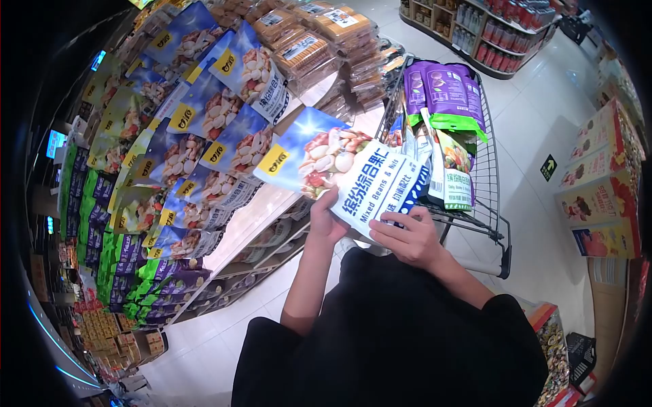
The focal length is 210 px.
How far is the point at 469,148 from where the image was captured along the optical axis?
0.715 m

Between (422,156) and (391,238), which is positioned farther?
(422,156)

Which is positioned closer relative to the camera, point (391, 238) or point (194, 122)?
point (391, 238)

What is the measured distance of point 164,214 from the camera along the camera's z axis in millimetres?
508

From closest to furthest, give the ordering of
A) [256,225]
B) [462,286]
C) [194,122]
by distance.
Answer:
[462,286]
[194,122]
[256,225]

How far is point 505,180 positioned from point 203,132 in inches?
67.08

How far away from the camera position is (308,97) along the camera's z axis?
2.008ft

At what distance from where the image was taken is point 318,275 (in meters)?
0.390

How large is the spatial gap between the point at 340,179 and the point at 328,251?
0.456 feet

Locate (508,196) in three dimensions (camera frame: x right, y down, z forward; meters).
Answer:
(1.277, -0.080, 1.152)

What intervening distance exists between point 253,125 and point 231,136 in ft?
0.231

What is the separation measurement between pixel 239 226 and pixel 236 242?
0.069 m

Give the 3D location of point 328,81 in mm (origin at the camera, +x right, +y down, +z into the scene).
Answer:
(-25, -419, 606)

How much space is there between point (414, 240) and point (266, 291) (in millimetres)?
1545

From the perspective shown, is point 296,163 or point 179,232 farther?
point 179,232

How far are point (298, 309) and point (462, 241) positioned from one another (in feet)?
4.102

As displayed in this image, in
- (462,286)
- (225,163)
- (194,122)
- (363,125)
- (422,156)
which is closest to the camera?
(462,286)

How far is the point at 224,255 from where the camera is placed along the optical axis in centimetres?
78.2

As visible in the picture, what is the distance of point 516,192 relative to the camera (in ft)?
3.687

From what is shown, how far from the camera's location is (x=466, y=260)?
127.0 centimetres

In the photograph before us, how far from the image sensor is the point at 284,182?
406mm

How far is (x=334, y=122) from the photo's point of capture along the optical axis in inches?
17.80

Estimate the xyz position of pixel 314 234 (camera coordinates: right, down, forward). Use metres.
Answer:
(-0.039, 0.051, 0.384)
